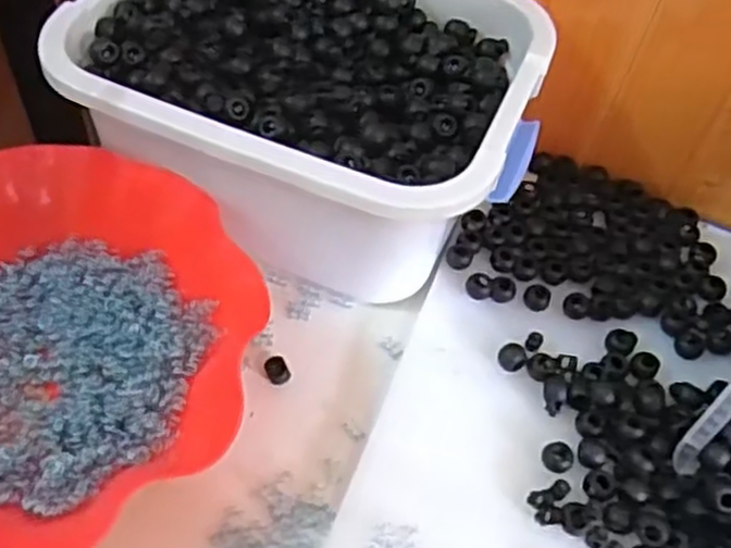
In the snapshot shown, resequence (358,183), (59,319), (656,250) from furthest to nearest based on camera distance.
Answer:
(656,250) > (59,319) > (358,183)

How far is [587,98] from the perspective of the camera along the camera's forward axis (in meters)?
0.521

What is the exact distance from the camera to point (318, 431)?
1.415 feet

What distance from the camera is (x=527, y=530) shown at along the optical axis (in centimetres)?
40.3

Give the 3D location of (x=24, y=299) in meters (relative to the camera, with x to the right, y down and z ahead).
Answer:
(-0.193, 0.014, 0.445)

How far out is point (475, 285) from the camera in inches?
18.73

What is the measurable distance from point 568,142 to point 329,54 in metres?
0.186

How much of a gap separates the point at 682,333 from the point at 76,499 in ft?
1.119

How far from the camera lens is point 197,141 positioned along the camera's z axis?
0.399 metres

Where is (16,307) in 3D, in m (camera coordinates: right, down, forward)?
(-0.196, 0.019, 0.443)

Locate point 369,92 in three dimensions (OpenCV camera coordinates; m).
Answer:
(0.002, -0.100, 0.443)

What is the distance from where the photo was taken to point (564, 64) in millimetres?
509

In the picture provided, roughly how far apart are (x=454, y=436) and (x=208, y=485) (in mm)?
129

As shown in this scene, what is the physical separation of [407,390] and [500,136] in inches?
5.68

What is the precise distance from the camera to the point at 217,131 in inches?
15.65

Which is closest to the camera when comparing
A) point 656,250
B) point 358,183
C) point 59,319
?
point 358,183

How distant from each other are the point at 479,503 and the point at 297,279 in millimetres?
168

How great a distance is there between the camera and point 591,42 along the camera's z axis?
49.0 cm

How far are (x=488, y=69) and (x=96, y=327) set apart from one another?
0.859 ft

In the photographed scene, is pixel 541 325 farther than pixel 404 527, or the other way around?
pixel 541 325

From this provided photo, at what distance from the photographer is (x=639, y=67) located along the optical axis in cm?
49.0

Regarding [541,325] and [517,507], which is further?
[541,325]

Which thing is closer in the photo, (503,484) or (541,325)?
(503,484)
